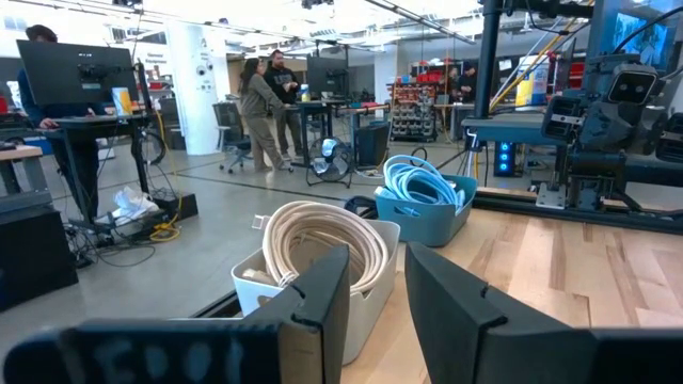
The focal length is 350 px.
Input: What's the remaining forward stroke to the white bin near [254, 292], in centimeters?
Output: 17.9 centimeters.
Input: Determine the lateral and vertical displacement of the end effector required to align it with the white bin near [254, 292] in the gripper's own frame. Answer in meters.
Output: 0.096 meters to the left; 0.143 meters down.
